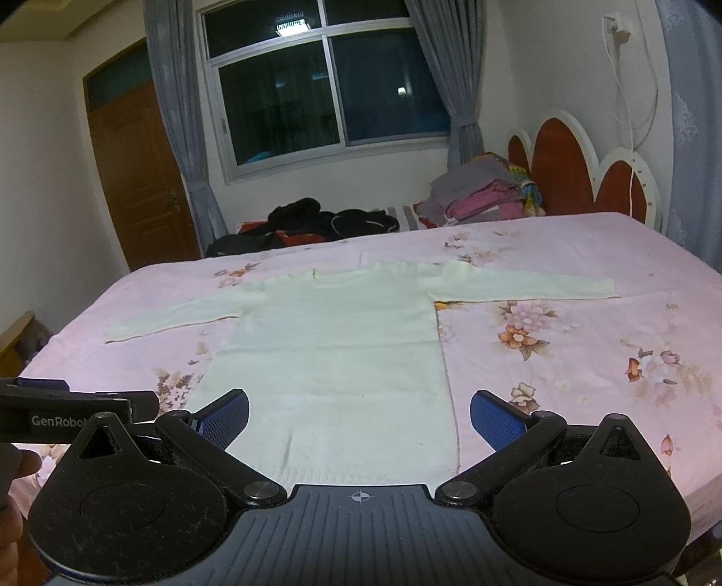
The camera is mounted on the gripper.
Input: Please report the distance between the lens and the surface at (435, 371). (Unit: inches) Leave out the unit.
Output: 18.1
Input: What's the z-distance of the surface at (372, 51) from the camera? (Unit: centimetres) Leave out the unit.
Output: 181.8
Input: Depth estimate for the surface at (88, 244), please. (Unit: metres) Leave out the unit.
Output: 2.182
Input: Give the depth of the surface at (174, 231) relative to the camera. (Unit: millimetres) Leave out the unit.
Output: 2399
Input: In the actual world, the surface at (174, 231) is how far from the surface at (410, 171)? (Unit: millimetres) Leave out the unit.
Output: 1905
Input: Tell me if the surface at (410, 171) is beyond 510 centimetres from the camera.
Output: No.
